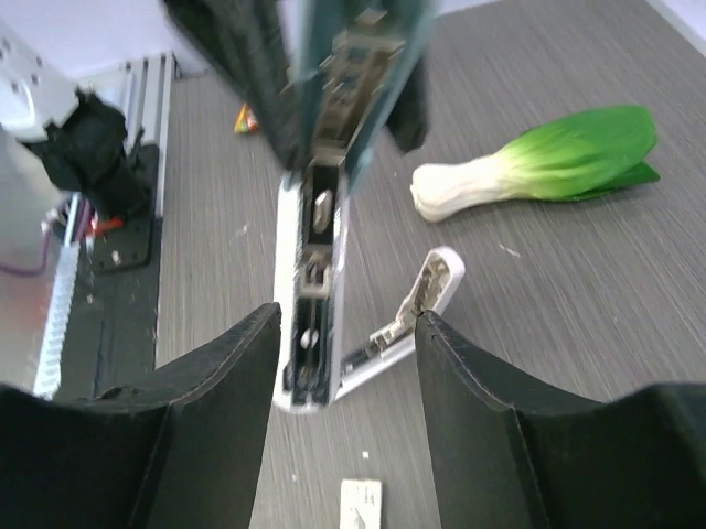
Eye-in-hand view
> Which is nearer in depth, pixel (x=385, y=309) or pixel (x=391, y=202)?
pixel (x=385, y=309)
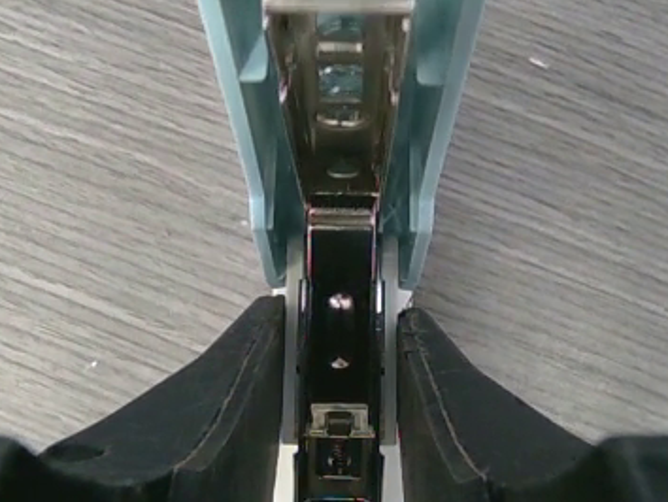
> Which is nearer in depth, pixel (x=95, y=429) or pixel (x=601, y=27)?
pixel (x=95, y=429)
